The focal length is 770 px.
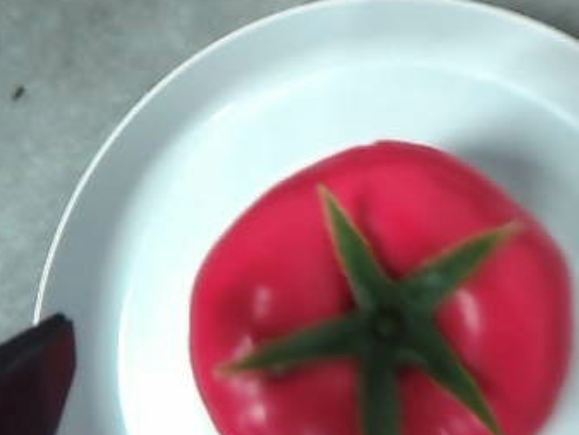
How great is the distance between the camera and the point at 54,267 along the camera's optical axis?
0.735 feet

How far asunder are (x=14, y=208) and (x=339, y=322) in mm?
143

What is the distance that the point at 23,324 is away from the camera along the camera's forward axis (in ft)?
0.806

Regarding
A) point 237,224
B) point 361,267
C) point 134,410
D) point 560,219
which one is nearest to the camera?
point 361,267

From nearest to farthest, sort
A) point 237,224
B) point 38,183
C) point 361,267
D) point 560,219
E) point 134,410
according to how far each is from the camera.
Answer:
point 361,267 < point 237,224 < point 560,219 < point 134,410 < point 38,183

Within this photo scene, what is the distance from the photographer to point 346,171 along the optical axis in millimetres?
159

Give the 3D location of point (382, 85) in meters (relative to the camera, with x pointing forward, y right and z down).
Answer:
(0.213, 0.026, -0.037)

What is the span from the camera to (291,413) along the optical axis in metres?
0.149

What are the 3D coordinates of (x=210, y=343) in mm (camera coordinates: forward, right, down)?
(158, -16, 25)

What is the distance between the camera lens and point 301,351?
146 millimetres

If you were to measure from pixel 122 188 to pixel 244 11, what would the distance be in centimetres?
6.4

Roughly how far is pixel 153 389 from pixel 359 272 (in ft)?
0.332

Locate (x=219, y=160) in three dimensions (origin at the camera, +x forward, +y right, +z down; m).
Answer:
(0.226, -0.020, -0.017)

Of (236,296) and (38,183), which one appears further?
(38,183)

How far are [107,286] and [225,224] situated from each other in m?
0.038

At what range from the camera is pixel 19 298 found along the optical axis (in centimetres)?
24.7

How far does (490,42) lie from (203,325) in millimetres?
104

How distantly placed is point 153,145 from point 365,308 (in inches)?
4.05

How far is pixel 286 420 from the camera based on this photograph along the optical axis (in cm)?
15.0

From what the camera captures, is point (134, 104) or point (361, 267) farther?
point (134, 104)

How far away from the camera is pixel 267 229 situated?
161 millimetres

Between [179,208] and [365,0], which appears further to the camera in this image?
[179,208]

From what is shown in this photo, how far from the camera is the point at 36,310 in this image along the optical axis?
222mm
